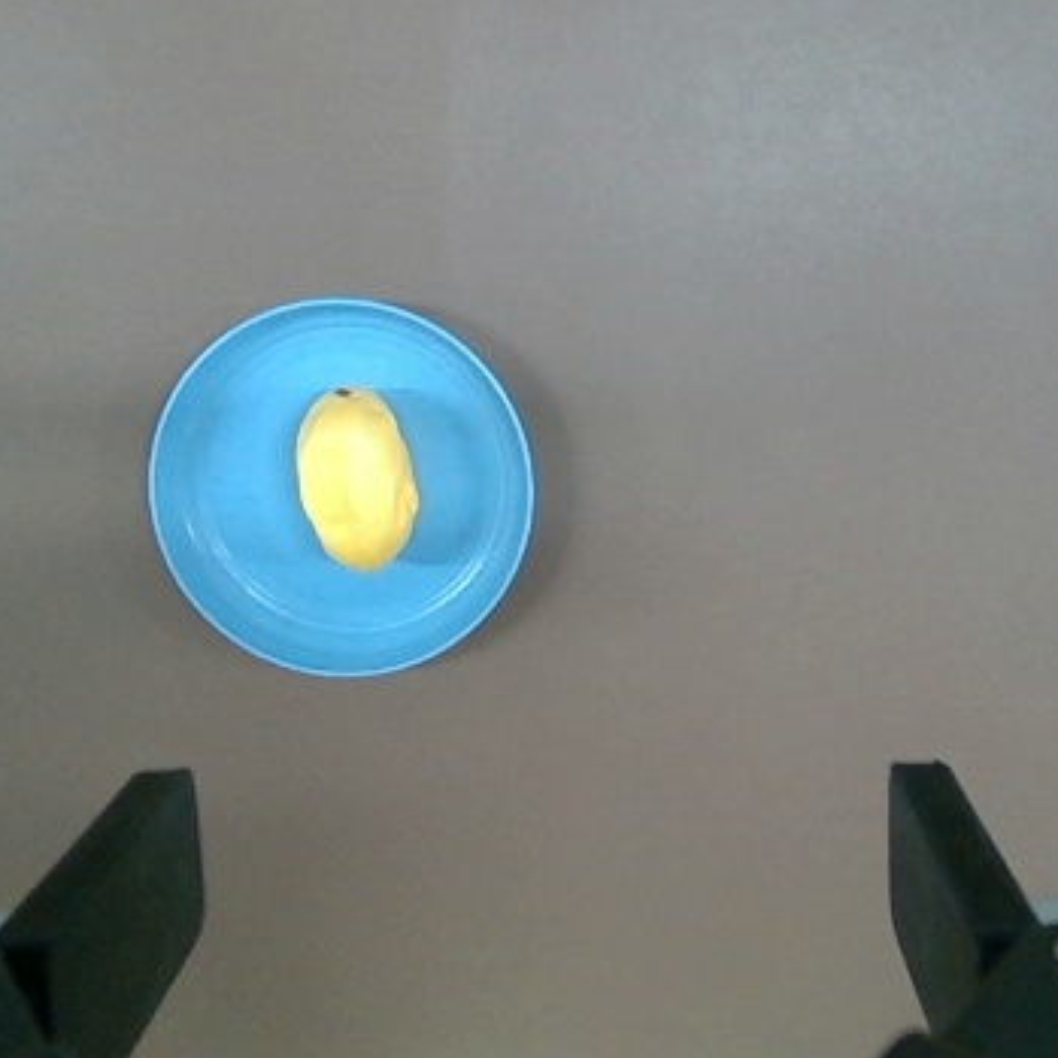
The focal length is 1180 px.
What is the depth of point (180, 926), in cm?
14.4
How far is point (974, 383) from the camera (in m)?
0.617
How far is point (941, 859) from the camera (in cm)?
12.2
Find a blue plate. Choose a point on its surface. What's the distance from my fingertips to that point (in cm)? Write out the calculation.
Where the fingertips would meet: at (545, 786), depth: about 16.4 cm
Blue plate: at (234, 535), depth: about 61.9 cm
Forward = object depth - fingertip depth = 61.9 - 16.4 = 45.5 cm
Right of the fingertips: about -19.4 cm
Down from the fingertips: about 3.3 cm
Distance = sqrt(forward^2 + right^2 + down^2) = sqrt(45.5^2 + (-19.4)^2 + 3.3^2) = 49.6 cm
